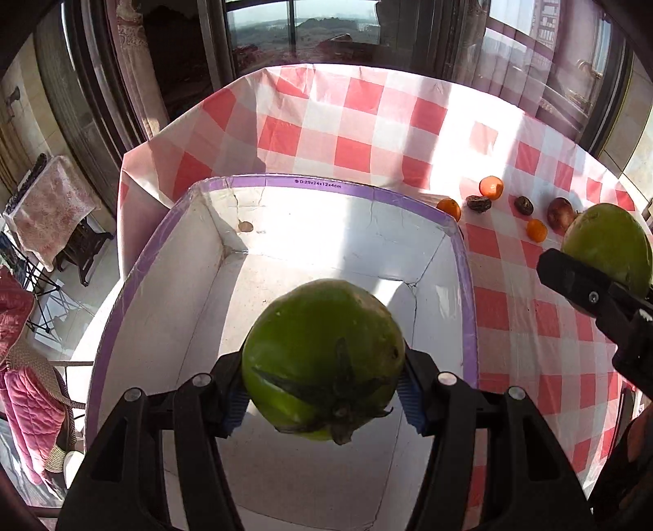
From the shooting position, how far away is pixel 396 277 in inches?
11.13

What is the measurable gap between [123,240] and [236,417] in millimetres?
186

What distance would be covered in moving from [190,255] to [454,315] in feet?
0.834

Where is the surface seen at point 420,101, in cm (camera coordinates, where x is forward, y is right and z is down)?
(32.1, 15.5, -26.8)

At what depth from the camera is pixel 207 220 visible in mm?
256

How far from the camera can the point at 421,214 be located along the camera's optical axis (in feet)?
0.647

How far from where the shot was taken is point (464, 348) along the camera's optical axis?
0.140m

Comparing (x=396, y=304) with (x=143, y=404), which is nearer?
(x=143, y=404)

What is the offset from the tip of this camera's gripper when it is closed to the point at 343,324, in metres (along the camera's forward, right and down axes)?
(-0.049, 0.006, -0.016)

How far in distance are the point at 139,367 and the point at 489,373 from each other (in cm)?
36.9

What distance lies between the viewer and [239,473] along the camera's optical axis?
0.181m

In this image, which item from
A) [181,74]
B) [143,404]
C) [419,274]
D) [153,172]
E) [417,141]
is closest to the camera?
[143,404]

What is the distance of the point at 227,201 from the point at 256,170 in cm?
10.7

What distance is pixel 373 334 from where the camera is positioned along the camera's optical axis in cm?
8.3

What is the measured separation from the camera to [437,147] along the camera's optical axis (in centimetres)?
36.3

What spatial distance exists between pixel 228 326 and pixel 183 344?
0.197ft

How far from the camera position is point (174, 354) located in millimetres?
233

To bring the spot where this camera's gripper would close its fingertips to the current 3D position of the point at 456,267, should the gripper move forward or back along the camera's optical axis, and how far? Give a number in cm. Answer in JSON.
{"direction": "forward", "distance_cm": 4.2}

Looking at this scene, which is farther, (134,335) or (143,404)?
(134,335)

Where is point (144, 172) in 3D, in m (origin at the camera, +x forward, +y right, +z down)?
(0.166, -0.157, -0.083)

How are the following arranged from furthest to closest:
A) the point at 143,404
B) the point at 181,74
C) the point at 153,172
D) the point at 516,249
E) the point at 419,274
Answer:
the point at 181,74
the point at 516,249
the point at 419,274
the point at 153,172
the point at 143,404

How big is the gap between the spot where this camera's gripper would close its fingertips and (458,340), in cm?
9.4

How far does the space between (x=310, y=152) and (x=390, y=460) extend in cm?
40.1

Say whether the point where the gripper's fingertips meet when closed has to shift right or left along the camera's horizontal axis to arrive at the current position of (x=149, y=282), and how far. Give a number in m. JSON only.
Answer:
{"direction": "left", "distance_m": 0.159}

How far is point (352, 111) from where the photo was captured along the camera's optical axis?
13.58 inches

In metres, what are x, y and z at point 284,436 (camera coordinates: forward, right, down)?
(0.206, -0.040, 0.166)

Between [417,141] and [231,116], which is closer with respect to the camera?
[231,116]
